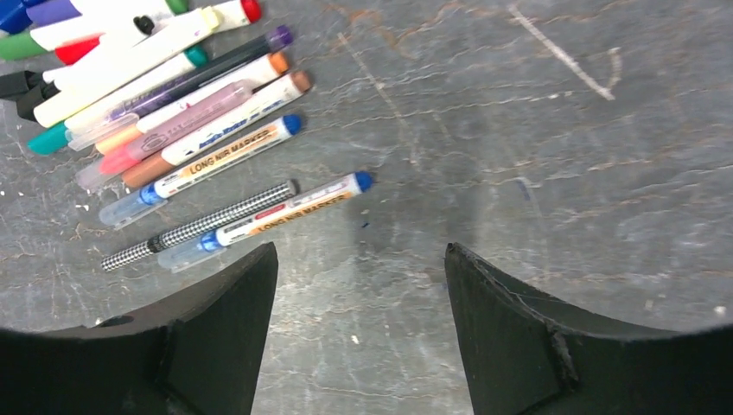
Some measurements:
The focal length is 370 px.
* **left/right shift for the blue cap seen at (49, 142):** Left by 18.7 cm
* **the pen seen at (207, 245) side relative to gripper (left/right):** Left
